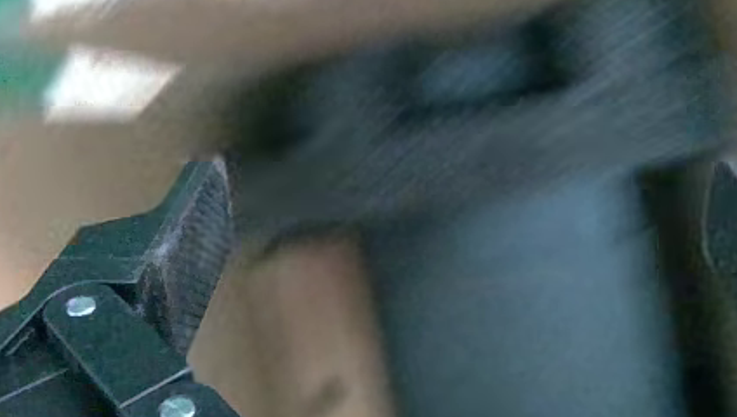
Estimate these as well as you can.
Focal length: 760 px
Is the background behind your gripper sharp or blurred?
Blurred
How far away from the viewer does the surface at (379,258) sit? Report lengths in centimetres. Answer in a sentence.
The surface at (379,258) sits about 44.9 cm away.
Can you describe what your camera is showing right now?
A black gripper finger with a ridged pad and silver pins is in sharp view at the lower left, in front of a very blurry scene of dark grey, blue-grey and tan shapes.
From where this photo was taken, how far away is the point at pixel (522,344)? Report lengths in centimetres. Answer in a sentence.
It's roughly 44.3 cm from the lens.
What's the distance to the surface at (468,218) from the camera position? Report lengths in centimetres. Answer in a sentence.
I'd say 43.2 cm.
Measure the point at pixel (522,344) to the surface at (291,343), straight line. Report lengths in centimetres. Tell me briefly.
Somewhere around 13.3 cm.
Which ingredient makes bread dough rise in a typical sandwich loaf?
Yeast
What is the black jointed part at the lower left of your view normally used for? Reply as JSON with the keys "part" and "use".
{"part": "gripper finger", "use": "grasping and holding objects"}
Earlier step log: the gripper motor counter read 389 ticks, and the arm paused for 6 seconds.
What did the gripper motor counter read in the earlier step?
389 ticks
